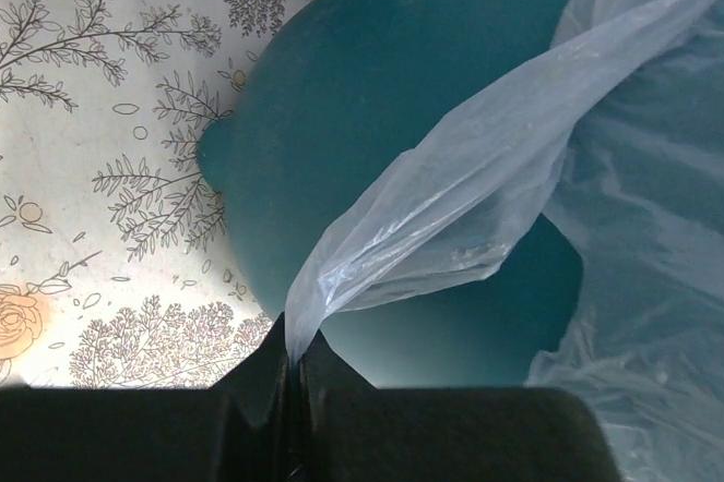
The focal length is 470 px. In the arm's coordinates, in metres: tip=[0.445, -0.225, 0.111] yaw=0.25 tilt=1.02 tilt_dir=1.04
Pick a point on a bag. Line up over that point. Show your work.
Bag: at (647, 189)
Going straight down, the gripper lands at: (138, 267)
Offset right in the picture: about 0.041 m
Offset up in the picture: about 0.042 m
Picture right, in the arm's axes = (cos(yaw), sin(yaw)) = (cos(0.25), sin(0.25)) = (0.969, 0.247)
Picture up, in the arm's axes = (-sin(yaw), cos(yaw)) = (-0.247, 0.969)
Move = offset right * picture right + offset up * picture up = 0.041 * (0.969, 0.247) + 0.042 * (-0.247, 0.969) = (0.029, 0.051) m
Goal = tip + move = (0.445, -0.225) + (0.029, 0.051) = (0.474, -0.174) m
Distance to move = sqrt(0.029^2 + 0.051^2) = 0.059 m
Lined up before moving (within 0.02 m)? 0.059 >= 0.02, so no
